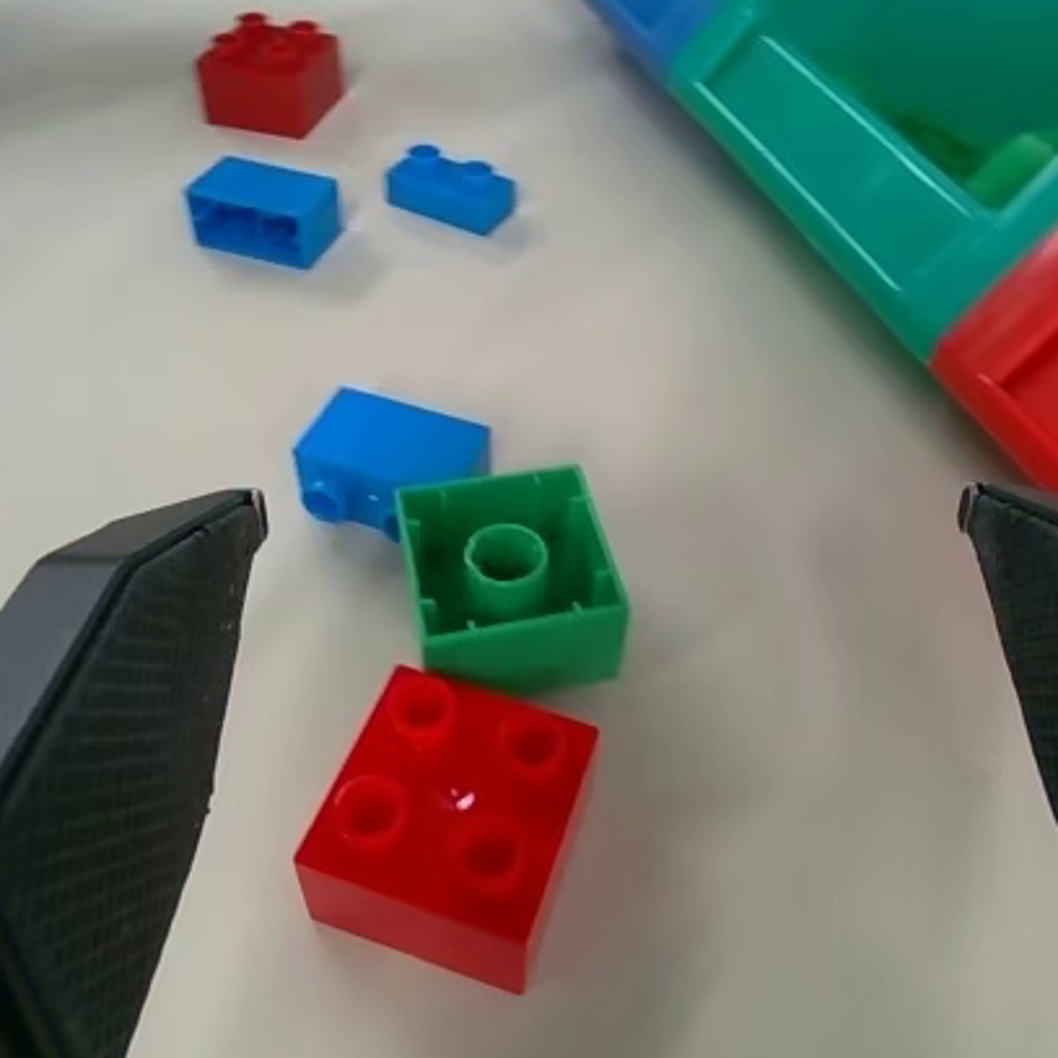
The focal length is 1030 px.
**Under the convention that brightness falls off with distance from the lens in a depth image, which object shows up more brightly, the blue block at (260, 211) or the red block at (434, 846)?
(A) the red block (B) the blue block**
A

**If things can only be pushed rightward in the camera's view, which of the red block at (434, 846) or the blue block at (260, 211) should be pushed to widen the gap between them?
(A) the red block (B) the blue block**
A

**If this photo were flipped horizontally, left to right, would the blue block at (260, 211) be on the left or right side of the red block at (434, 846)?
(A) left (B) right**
B

